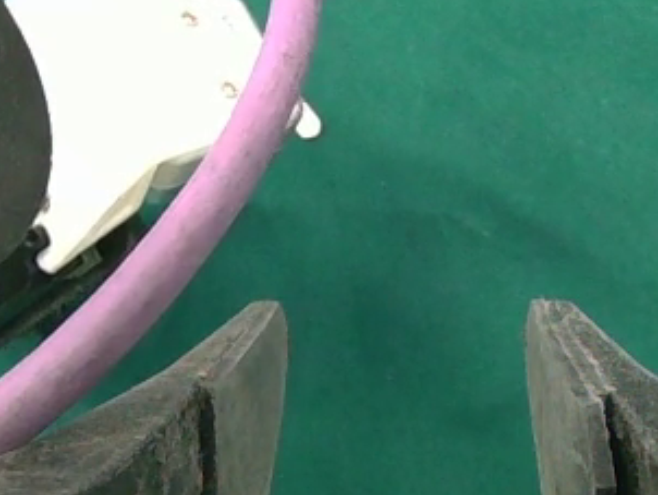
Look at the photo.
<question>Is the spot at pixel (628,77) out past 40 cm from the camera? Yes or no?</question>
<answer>no</answer>
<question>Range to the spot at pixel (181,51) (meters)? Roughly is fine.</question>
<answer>0.20 m</answer>
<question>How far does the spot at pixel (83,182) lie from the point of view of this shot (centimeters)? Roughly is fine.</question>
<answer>19 cm</answer>
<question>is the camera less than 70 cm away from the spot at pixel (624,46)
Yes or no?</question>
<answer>yes</answer>
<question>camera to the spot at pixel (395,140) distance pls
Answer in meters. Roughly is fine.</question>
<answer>0.29 m</answer>
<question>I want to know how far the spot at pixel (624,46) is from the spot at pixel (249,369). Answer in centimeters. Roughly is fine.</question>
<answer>20 cm</answer>
